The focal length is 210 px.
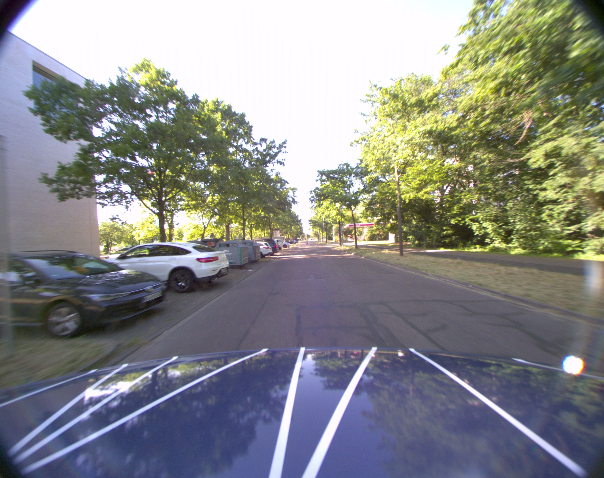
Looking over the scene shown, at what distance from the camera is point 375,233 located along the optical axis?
52623 millimetres

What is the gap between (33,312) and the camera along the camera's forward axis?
350 cm

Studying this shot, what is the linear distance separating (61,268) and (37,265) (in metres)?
0.83

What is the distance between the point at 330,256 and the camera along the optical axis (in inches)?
680

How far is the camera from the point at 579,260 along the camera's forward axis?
28.2 ft

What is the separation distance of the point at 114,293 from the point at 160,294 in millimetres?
976

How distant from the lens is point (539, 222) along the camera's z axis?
11.1 metres

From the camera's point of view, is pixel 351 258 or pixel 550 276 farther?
pixel 351 258

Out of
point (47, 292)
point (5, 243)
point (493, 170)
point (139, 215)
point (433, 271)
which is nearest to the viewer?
point (47, 292)

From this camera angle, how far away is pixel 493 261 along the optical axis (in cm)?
983

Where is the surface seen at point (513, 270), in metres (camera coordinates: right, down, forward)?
(7.36, 1.02, 7.44)

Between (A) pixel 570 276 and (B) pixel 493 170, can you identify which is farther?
(B) pixel 493 170

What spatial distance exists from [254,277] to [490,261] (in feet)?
36.3

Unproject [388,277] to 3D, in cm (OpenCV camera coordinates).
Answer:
(327, 137, 815)

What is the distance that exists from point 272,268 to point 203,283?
19.8ft

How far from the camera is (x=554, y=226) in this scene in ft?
35.6

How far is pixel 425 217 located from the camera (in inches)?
809

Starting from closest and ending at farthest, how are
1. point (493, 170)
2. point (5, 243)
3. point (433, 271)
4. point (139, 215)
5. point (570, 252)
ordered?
point (433, 271) < point (570, 252) < point (493, 170) < point (5, 243) < point (139, 215)

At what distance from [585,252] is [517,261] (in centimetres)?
340

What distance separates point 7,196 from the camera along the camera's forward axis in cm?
1370

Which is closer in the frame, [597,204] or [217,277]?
[217,277]

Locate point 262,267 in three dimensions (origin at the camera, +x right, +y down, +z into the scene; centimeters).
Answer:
(-264, 167, 1360)

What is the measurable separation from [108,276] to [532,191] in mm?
19605
